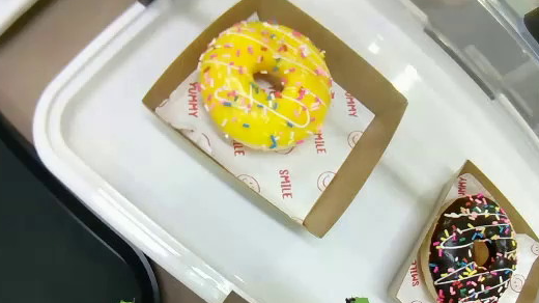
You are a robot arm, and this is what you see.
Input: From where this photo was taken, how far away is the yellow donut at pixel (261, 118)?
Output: 22.9 cm.
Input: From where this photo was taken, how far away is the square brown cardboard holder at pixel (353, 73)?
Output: 27.1 cm.
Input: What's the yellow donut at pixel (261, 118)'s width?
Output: 8.8 cm.
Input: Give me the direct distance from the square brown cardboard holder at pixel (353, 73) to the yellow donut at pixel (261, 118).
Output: 9.2 cm.
